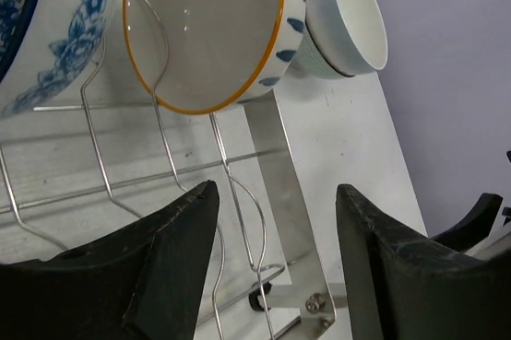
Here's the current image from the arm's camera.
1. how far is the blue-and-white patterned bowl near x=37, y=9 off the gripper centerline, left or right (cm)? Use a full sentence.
Compared with the fingertips, the blue-and-white patterned bowl near x=37, y=9 sits off to the side by 5.6 cm left.
